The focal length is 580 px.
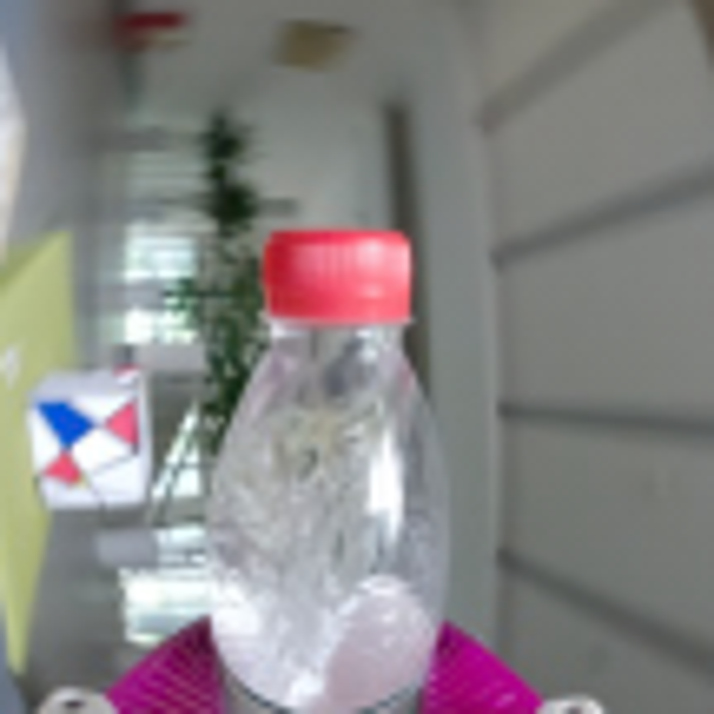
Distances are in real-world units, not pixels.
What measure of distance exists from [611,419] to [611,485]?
1.324 ft

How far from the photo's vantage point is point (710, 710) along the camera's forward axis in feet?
7.130

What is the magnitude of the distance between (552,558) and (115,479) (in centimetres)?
353.4

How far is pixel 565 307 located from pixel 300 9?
3575mm

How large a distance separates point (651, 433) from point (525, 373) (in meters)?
1.313

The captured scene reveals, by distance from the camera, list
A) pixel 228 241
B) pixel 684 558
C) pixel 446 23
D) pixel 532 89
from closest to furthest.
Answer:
pixel 684 558 → pixel 532 89 → pixel 446 23 → pixel 228 241

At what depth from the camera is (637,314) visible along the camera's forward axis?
9.922ft

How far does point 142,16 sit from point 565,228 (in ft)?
13.350

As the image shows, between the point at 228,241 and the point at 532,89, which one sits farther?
the point at 228,241

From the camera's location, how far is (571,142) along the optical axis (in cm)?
346.3

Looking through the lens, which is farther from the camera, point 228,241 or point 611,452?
point 228,241

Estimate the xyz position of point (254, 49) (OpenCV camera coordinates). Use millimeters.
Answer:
(-986, -3118, 5185)

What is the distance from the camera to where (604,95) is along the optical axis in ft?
10.160

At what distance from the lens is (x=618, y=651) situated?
299.0cm

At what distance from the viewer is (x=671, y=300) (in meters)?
2.770

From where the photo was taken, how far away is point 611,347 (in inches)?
127.87

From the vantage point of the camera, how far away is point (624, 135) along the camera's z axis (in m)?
2.982

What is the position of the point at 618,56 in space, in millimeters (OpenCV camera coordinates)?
(1609, -1848, 2910)

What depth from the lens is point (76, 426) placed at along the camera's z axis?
3.003ft

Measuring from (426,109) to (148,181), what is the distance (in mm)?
3255

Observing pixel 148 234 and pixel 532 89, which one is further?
pixel 148 234

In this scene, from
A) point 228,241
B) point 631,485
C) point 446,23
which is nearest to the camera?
point 631,485

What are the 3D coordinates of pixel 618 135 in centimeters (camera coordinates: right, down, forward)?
(157.4, -134.0, 303.7)
